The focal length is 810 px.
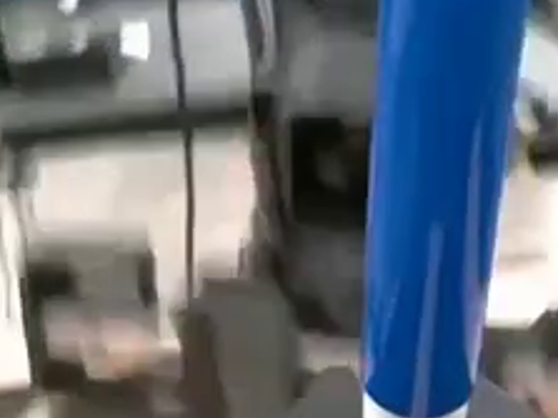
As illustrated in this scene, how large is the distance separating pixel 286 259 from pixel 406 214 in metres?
0.158

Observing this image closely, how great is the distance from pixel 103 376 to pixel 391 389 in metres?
0.169

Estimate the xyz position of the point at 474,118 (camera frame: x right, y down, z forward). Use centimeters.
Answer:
(1.6, -0.7, 6.5)

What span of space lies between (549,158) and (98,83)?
0.509 m

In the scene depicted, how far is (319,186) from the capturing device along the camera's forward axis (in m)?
0.229

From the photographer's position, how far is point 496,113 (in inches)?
2.58

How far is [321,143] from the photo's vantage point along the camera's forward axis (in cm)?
22.4

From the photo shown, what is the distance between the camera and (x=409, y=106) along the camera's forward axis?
66 mm

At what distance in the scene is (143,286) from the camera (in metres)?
0.232

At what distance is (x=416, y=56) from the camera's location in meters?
0.064

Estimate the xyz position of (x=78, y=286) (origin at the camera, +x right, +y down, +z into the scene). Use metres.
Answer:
(-0.056, 0.022, 0.231)

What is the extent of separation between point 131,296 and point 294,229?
50 mm

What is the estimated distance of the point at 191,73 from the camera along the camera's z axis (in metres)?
0.928

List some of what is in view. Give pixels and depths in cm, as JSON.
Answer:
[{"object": "blue-capped marker", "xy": [439, 173], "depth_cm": 6.8}]

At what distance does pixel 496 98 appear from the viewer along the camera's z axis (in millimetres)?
65
